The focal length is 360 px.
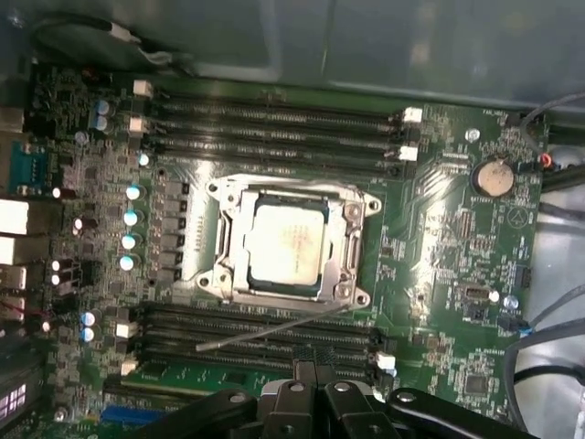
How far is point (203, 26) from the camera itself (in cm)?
16.0

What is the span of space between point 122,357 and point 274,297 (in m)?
0.10

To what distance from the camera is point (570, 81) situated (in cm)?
16.7

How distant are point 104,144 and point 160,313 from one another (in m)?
0.11

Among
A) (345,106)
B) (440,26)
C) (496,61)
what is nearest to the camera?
(440,26)

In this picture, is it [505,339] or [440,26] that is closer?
[440,26]

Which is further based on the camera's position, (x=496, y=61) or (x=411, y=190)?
(x=411, y=190)

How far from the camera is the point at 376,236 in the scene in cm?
21.5

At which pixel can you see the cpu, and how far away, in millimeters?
[286,242], 209 millimeters

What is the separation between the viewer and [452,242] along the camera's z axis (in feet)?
0.70

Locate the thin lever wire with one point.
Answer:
[272,329]

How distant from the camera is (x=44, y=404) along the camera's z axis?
224 mm

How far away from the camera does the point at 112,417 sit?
8.47 inches

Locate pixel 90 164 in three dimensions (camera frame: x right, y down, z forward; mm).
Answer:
(-123, -36, 218)

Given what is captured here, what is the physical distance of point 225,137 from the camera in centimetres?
21.4

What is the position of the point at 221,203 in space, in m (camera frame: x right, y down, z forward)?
(-0.041, -0.012, 0.212)

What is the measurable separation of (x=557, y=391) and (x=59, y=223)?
12.99 inches

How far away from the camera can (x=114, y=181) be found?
21.8 centimetres

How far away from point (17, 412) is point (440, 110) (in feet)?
0.99
